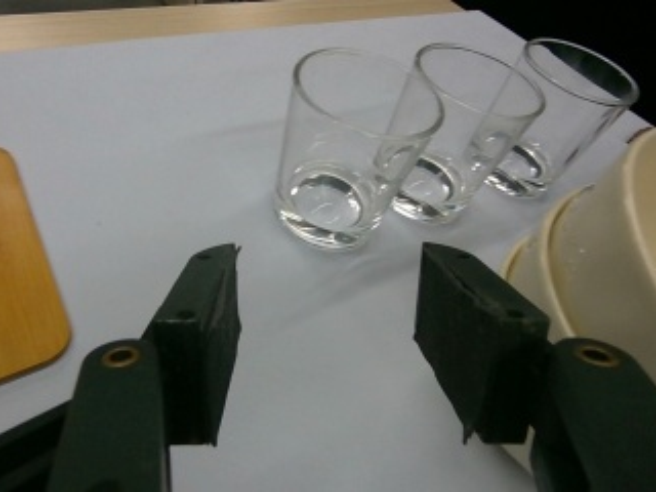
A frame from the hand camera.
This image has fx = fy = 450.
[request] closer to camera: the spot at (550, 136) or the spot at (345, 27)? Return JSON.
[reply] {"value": "spot at (550, 136)"}
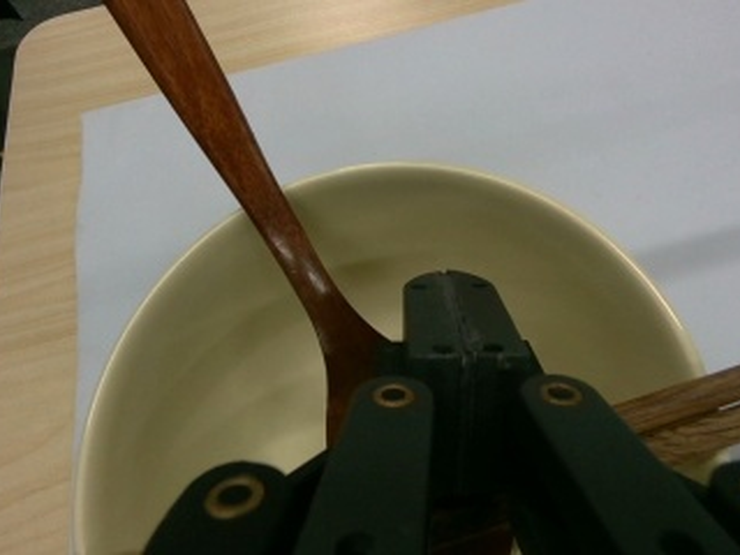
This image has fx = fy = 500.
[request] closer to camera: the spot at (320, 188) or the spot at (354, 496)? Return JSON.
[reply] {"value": "spot at (354, 496)"}
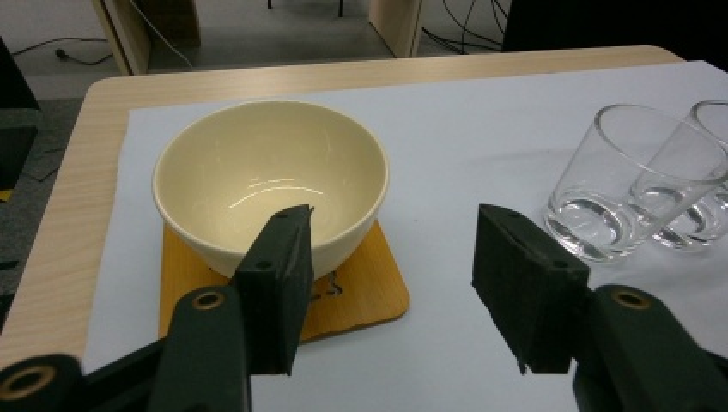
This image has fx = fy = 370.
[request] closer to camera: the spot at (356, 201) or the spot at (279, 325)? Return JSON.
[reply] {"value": "spot at (279, 325)"}
